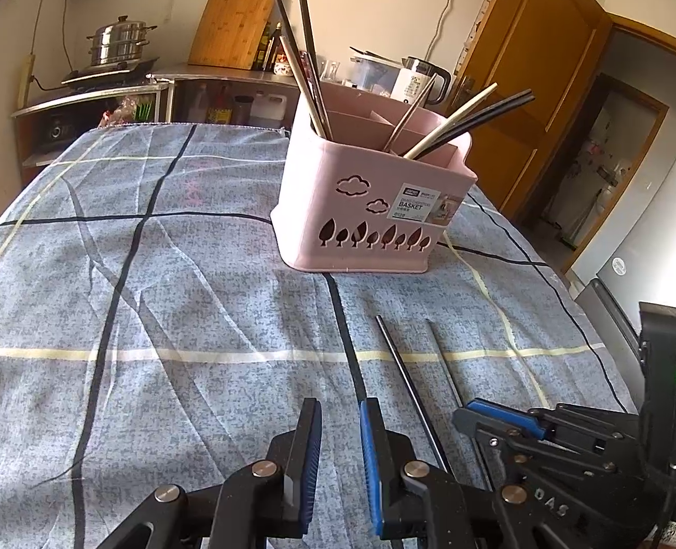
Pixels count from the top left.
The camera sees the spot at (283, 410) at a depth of 16.2 cm.
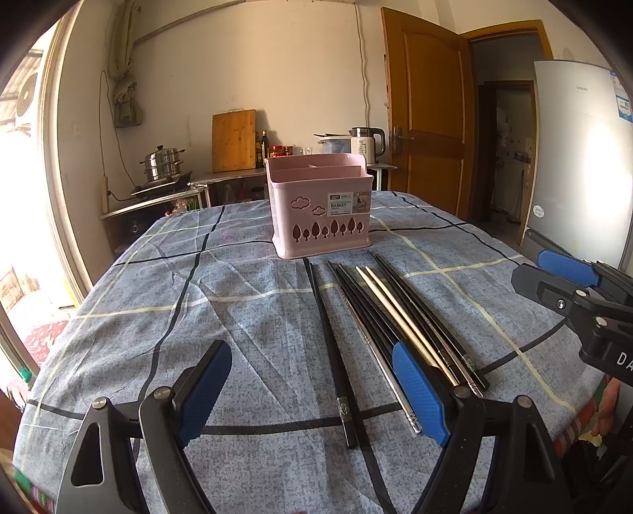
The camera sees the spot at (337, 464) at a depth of 11.5 cm.
